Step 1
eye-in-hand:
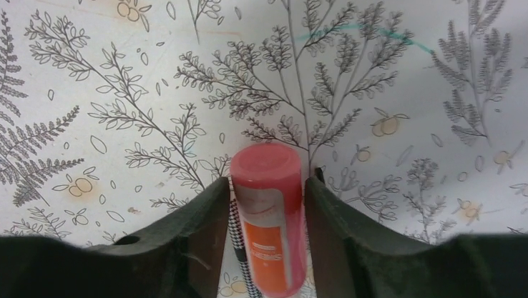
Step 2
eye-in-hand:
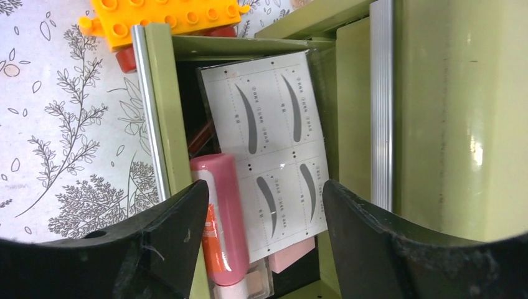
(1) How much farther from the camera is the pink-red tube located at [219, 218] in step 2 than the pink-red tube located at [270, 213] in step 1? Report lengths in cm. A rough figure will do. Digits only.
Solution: 3
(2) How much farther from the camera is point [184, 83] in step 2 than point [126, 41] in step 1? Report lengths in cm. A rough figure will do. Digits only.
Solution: 7
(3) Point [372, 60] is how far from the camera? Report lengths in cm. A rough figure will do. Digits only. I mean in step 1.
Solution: 14
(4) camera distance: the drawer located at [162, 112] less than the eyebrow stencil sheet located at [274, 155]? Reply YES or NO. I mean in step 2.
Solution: YES
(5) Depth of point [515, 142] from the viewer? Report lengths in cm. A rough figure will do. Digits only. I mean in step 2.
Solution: 11
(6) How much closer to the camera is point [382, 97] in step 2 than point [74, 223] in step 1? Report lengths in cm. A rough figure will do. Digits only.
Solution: 3
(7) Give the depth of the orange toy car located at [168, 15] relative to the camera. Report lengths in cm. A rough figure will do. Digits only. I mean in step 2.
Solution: 18
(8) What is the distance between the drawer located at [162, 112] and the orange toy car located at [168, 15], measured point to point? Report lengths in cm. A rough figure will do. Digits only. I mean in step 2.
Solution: 8
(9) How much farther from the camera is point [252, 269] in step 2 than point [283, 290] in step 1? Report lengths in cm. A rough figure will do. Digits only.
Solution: 6
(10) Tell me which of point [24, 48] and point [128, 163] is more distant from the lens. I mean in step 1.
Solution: point [128, 163]
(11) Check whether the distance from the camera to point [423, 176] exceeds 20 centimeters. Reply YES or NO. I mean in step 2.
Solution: NO
